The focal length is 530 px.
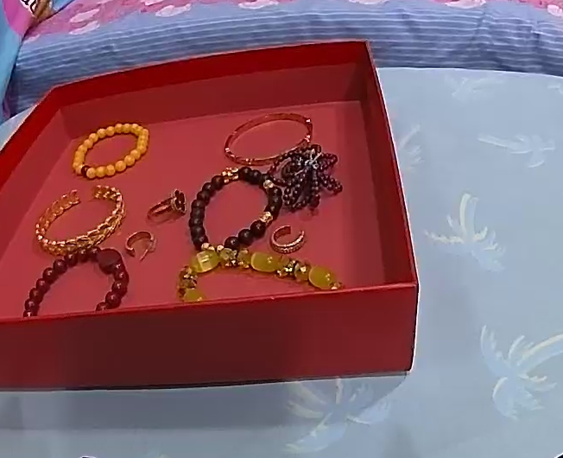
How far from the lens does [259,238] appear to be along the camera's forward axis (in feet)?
0.918

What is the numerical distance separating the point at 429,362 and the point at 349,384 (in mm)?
35

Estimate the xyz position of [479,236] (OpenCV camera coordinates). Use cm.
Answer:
(10.0, 0.2, 26.0)

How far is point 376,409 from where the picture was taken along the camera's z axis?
196 mm

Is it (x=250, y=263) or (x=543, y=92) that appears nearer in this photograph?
(x=250, y=263)

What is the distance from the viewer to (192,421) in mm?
204

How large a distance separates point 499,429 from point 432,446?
0.028m

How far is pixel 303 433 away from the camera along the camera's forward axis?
0.633 ft

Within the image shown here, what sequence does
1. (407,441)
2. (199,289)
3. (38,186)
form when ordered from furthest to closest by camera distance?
(38,186) → (199,289) → (407,441)

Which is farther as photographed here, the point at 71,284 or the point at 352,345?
the point at 71,284

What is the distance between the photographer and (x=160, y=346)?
0.196 meters

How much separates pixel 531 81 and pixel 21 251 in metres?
0.396

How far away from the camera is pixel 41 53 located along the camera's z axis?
0.529 meters

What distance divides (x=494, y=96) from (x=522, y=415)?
26.6 centimetres

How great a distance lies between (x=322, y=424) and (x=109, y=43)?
457 mm

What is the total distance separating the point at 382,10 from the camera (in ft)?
1.486

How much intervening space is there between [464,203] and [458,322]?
0.085 m

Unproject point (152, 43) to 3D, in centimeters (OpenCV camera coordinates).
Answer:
(-12.9, -18.6, 50.1)

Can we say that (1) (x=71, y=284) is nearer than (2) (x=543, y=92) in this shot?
Yes

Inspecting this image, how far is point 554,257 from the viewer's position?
243 millimetres

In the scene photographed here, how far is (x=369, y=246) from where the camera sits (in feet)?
0.866

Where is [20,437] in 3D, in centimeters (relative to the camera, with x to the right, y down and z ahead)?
(-12.0, 8.8, 20.8)

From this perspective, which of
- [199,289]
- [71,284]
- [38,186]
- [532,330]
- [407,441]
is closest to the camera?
[407,441]
